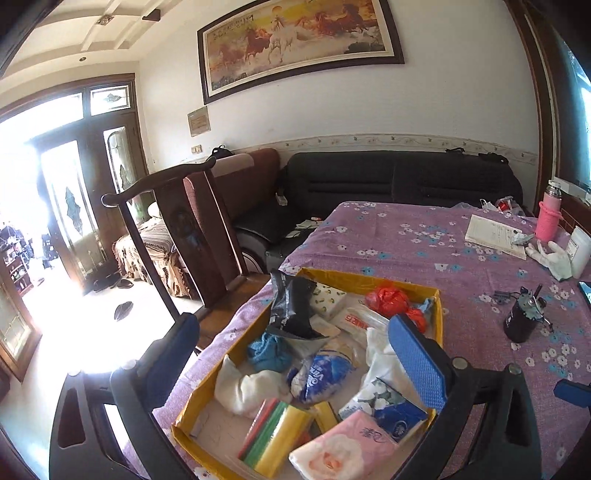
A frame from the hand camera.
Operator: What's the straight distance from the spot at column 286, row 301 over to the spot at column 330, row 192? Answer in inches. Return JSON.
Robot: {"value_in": 56.3}
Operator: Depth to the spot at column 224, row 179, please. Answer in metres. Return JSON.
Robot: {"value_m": 1.319}
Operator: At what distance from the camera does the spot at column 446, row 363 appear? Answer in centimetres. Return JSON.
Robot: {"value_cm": 6.4}
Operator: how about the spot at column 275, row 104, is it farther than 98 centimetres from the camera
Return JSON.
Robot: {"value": true}
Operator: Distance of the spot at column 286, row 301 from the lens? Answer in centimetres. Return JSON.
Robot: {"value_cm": 28.1}
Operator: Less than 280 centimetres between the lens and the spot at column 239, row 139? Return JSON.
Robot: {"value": true}
